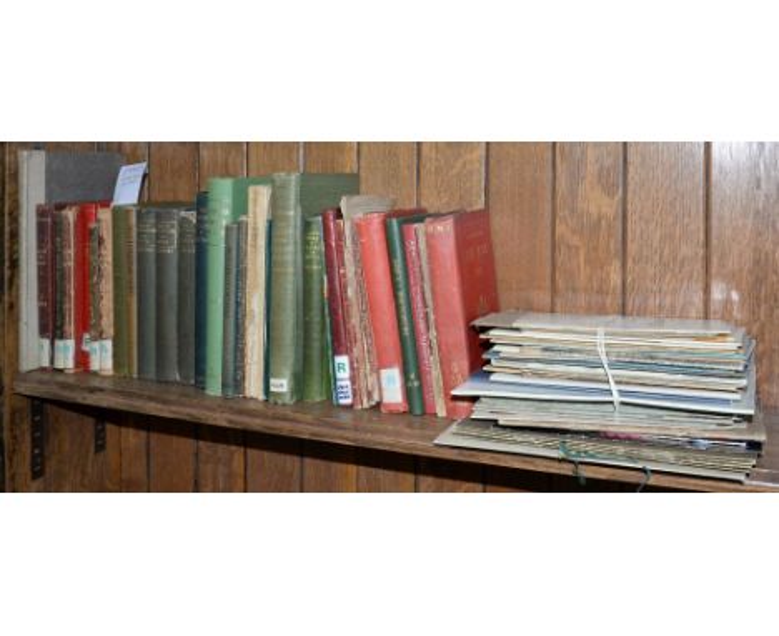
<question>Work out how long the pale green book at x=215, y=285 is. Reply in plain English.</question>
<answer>Roughly 0.23m.</answer>
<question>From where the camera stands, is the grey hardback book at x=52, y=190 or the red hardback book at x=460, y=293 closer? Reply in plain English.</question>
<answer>That would be the red hardback book.</answer>
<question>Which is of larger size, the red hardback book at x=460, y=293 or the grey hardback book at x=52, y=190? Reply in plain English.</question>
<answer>Larger one: the grey hardback book.</answer>
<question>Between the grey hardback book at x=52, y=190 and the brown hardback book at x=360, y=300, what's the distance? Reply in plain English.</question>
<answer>Best guess: 0.44m.</answer>
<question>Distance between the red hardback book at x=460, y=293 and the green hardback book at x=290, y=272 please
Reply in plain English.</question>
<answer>The distance is about 0.19m.</answer>
